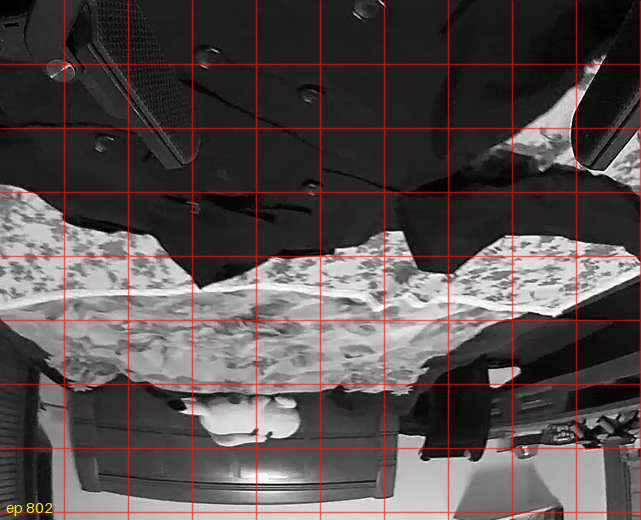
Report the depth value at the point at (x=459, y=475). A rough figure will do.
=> Approximately 1.9 m.
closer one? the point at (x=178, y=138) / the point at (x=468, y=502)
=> The point at (x=178, y=138) is in front.
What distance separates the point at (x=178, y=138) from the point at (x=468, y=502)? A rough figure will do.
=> ~2.2 m
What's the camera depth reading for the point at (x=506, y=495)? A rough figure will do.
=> Depth: 1.9 m.
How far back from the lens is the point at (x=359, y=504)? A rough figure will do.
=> 1.8 m.
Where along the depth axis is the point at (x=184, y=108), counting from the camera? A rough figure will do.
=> Roughly 0.1 m from the viewpoint.
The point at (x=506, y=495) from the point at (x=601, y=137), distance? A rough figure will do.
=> approx 2.3 m
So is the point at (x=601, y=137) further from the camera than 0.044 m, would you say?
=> Yep.
